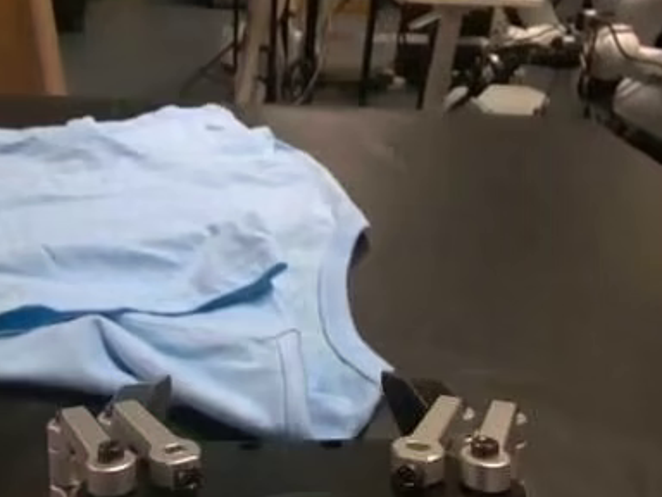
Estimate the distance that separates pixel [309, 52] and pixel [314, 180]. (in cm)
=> 183.3
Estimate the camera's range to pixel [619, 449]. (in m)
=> 0.261
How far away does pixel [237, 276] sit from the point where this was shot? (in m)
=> 0.315
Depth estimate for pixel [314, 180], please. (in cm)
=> 44.9
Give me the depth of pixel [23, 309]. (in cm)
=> 27.0
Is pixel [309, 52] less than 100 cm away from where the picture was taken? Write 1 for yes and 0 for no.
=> 0
